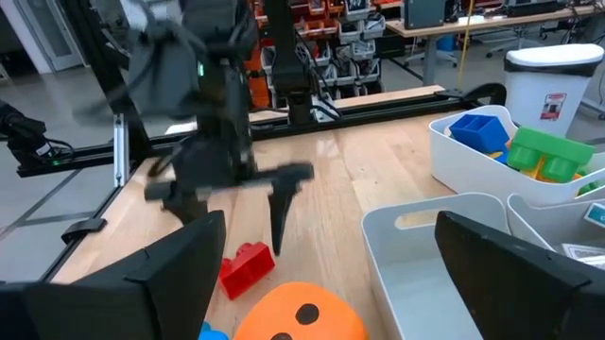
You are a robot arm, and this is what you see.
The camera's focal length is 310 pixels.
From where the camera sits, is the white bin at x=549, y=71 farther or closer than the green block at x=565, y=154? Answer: farther
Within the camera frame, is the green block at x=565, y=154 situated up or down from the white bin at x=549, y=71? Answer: down
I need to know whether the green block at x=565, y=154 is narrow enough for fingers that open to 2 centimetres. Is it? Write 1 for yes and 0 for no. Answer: 0
